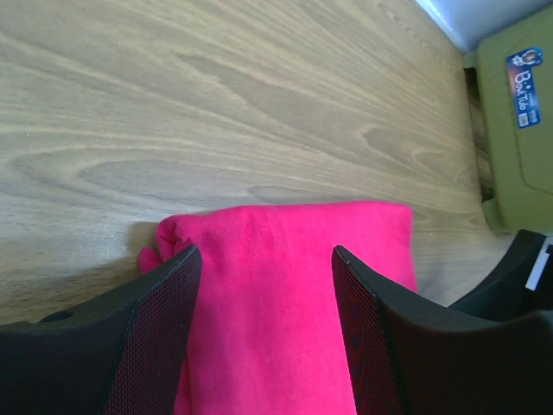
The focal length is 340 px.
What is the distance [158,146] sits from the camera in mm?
175

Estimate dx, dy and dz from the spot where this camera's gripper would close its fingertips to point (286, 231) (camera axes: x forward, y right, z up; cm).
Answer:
(5.2, 1.0, 0.5)

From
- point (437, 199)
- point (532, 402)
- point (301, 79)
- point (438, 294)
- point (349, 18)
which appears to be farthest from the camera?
point (437, 199)

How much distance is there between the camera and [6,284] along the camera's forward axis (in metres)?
0.125

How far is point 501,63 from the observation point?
1.746 feet

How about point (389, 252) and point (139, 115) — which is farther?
point (389, 252)

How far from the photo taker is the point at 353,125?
309mm

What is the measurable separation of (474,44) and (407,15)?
245mm

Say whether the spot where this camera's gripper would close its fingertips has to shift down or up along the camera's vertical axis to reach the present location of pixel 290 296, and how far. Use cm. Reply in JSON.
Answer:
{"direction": "down", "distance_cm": 3.3}

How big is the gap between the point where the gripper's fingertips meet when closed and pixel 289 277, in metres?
0.055

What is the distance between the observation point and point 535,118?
1.615 ft

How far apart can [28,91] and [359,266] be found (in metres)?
0.149

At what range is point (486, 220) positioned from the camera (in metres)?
0.550

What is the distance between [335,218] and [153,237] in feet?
0.415

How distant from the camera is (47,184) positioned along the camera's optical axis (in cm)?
13.8

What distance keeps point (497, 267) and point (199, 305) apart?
0.282 m

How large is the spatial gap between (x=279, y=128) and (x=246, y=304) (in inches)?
5.00

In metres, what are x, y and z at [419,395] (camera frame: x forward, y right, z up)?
(0.064, 0.027, -0.035)

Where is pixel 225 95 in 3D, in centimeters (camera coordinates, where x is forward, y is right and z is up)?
(21.0, -3.3, 7.3)

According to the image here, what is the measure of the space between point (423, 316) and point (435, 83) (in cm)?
48.8

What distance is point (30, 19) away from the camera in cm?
14.2

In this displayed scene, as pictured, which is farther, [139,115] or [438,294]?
[438,294]

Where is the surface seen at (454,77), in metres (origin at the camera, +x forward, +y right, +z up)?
(0.538, 0.281, 0.217)

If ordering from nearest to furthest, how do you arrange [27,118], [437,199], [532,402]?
1. [532,402]
2. [27,118]
3. [437,199]

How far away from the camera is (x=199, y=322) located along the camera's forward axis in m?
0.154

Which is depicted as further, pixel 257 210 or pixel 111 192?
pixel 257 210

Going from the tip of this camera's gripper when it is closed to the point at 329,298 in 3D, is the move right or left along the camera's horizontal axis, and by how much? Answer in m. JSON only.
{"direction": "right", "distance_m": 0.040}
